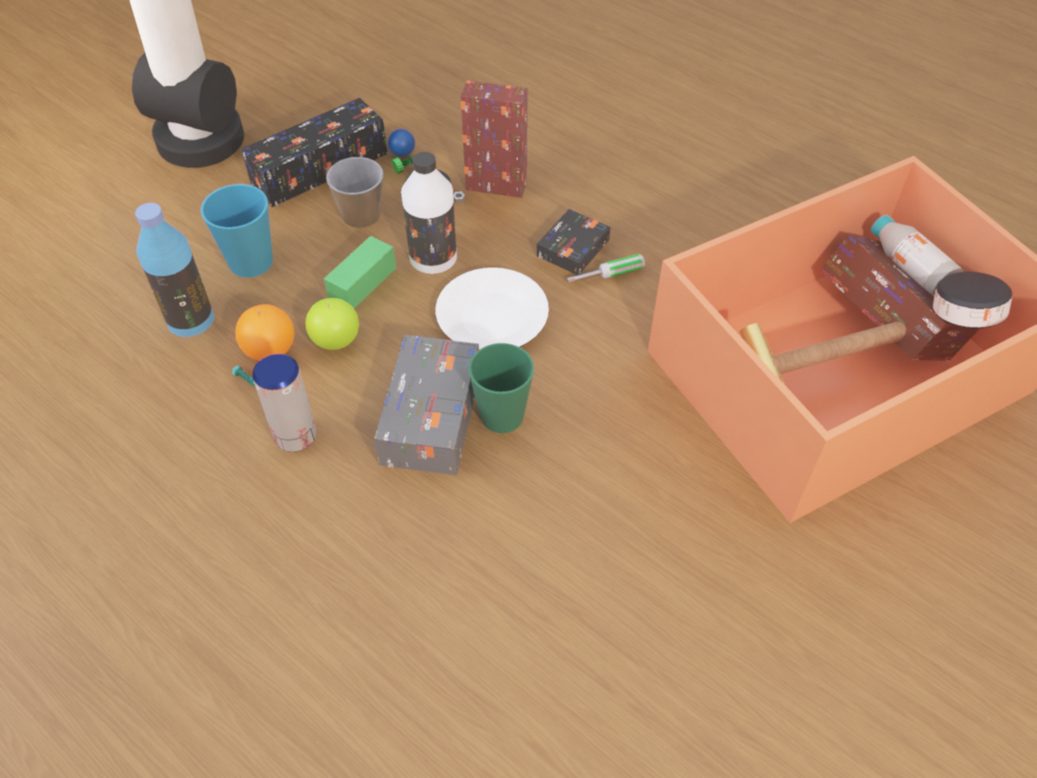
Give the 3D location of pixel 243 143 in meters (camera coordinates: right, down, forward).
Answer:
(-0.442, -0.395, 1.576)

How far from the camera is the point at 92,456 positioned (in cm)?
120.9

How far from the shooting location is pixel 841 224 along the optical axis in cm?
131.2

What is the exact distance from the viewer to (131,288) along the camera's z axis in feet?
4.53

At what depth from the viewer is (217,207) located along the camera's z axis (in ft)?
4.46

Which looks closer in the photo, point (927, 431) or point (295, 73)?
point (927, 431)

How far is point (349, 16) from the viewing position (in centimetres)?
179.7

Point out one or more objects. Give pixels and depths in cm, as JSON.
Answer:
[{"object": "can", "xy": [284, 402], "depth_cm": 113.1}, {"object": "bottle", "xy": [172, 274], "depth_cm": 123.6}]

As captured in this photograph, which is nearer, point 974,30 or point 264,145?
point 264,145

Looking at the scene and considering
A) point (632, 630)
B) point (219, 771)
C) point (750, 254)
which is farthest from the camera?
point (750, 254)

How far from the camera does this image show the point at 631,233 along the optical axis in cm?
145.1

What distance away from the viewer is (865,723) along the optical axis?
101.0cm

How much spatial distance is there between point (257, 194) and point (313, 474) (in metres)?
0.42

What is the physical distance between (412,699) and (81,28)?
1.40 meters

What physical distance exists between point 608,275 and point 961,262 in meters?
0.46

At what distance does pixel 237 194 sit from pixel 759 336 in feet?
2.41

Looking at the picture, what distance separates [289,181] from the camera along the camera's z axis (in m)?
1.47

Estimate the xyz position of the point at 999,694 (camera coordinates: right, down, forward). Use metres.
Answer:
(0.504, 0.320, 1.029)
